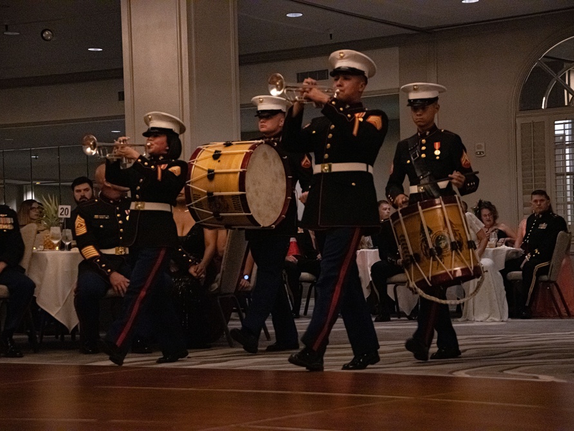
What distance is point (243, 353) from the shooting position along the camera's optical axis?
9.79m

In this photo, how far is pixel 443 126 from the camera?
2156 centimetres

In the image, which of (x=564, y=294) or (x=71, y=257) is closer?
(x=71, y=257)

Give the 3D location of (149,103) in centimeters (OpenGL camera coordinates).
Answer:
(-111, 91, -1338)

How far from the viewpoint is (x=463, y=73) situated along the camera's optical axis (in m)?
21.2

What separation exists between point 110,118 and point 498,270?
38.8ft

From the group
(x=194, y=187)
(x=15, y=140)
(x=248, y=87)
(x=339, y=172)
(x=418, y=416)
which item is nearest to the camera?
(x=418, y=416)

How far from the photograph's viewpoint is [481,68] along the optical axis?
20914 mm

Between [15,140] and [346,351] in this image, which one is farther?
[15,140]

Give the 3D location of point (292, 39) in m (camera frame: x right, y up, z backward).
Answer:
(0.07, 2.33, -21.87)

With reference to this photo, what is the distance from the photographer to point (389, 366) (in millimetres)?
8015

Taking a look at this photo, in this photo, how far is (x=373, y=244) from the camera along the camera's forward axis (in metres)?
17.4

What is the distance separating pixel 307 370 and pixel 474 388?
144cm

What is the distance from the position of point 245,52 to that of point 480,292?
9250 mm

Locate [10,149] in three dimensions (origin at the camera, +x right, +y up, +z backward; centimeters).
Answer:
(-559, 133, -3339)

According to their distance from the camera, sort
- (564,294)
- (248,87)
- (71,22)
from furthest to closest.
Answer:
(248,87)
(71,22)
(564,294)

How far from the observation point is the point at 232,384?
6791 mm

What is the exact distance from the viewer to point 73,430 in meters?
4.87

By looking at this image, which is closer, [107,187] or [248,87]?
[107,187]

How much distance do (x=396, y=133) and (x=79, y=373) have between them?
21276 mm

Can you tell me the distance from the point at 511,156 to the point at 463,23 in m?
1.78

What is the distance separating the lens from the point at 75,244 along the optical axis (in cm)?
1168

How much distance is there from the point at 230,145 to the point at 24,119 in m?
18.3
